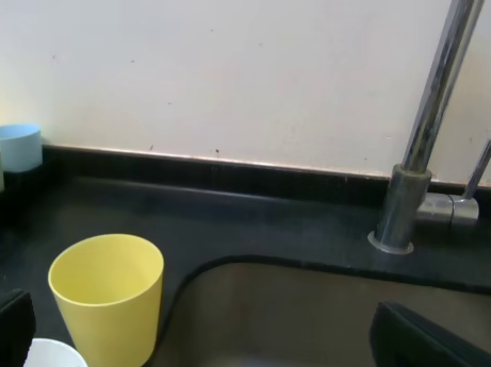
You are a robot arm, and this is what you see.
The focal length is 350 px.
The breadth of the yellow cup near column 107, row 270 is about 6.7 centimetres.
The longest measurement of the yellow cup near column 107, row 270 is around 10.0 centimetres.
